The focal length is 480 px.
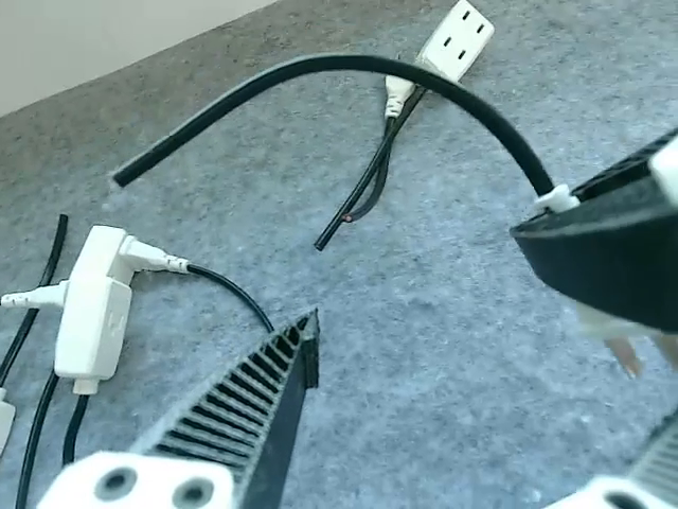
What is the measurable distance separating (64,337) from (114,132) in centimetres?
20.3

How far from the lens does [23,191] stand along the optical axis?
35.9 cm

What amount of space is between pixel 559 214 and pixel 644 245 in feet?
0.098

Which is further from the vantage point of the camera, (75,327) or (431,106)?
(431,106)

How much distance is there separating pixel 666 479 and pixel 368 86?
29.4 cm

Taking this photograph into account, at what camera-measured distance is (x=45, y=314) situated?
290 mm

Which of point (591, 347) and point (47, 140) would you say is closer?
point (591, 347)

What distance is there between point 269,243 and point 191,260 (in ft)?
0.161

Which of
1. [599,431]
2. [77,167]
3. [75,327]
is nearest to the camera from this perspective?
[599,431]

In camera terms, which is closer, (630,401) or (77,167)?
(630,401)

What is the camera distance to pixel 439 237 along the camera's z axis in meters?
0.250

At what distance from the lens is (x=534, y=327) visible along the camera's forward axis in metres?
0.214

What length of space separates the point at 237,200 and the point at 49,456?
168 millimetres

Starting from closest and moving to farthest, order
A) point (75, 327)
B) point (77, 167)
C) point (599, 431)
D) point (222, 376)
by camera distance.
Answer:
point (222, 376)
point (599, 431)
point (75, 327)
point (77, 167)

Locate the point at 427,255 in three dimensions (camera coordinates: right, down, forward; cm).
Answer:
(4.6, 0.0, 24.6)

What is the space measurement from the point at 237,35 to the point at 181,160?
0.135 metres

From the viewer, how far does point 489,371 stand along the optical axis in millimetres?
208

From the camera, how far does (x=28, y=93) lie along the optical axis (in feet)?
1.366

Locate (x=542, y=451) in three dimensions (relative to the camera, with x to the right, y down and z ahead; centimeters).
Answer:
(8.0, 7.7, 18.8)

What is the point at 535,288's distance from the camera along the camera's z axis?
0.731 ft

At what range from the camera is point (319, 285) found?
252 millimetres

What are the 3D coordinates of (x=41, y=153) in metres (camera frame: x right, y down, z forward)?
(-0.234, -0.080, 0.378)

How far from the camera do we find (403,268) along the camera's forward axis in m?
0.245
